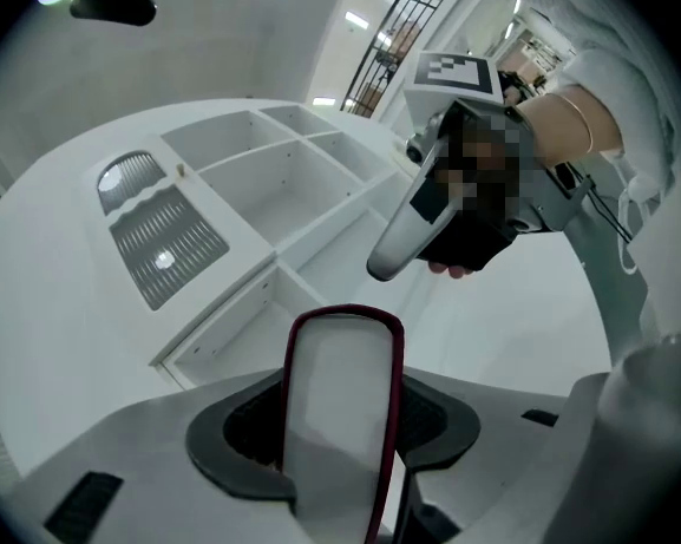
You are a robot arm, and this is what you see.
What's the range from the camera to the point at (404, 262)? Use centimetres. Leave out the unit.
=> 11.8
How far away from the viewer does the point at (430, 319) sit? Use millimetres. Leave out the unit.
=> 651
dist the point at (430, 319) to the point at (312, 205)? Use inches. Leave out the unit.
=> 26.3
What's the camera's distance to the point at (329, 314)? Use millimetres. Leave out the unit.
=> 104
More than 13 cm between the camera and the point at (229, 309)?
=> Yes.
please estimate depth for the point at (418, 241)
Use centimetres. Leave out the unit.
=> 10.8
